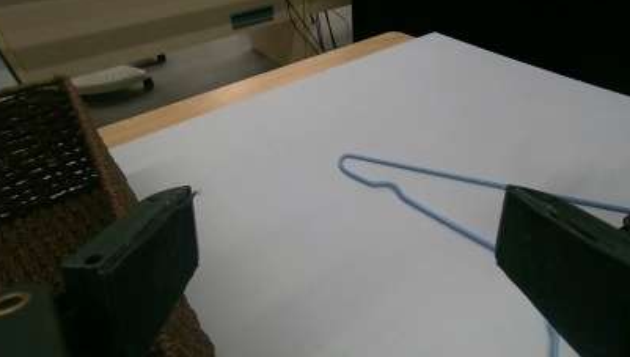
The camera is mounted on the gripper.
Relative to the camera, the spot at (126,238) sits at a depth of 6.6 centimeters.
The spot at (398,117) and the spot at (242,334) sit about 32.4 centimeters from each other.
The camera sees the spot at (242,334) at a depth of 24.2 centimeters.
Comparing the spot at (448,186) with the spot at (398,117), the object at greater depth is the spot at (398,117).
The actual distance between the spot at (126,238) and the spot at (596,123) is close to 53.7 centimeters.
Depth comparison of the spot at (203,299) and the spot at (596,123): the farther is the spot at (596,123).
